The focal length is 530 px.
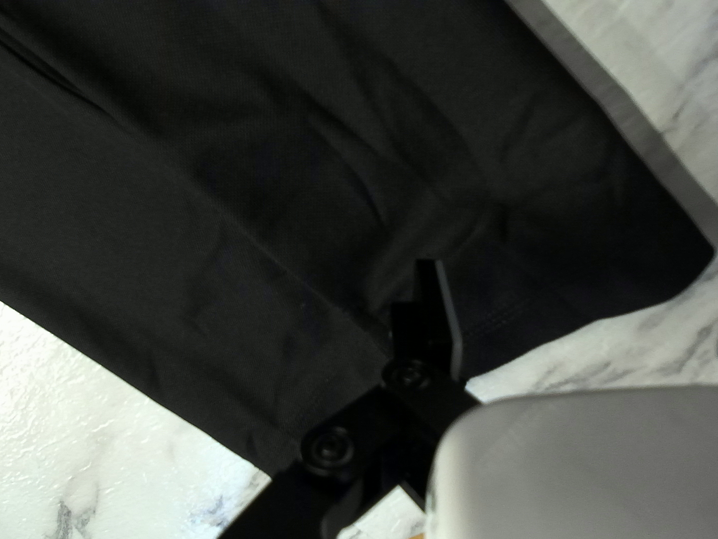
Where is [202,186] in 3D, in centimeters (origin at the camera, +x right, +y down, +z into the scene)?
(-5.2, -2.8, 17.7)

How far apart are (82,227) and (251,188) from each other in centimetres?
8.7

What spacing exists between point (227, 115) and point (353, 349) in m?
0.100

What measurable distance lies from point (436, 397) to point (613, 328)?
4.58 inches

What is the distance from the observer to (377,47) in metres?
0.147

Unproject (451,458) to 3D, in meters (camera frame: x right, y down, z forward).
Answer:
(0.013, 0.027, 0.074)

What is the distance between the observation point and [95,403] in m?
0.287

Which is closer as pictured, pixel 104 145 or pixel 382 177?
pixel 382 177

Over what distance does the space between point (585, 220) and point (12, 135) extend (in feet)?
0.670

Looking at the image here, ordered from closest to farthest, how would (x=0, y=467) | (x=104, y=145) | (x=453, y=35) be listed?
(x=453, y=35) → (x=104, y=145) → (x=0, y=467)

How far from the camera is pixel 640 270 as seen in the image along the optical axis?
0.523 ft

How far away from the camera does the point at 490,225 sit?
0.166m

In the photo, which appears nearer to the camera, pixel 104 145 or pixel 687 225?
pixel 687 225

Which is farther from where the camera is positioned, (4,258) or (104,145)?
(4,258)

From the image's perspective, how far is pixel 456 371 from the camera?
0.115m

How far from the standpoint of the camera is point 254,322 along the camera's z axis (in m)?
0.220

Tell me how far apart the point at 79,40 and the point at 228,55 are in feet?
0.166

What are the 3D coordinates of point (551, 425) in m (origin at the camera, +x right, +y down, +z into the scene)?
(0.028, 0.022, 0.074)

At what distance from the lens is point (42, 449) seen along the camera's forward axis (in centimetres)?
33.0

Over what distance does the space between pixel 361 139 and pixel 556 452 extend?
0.115 metres

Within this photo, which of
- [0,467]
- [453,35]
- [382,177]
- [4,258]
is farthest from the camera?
[0,467]

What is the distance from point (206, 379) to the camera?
0.242 metres

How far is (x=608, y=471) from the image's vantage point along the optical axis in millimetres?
67
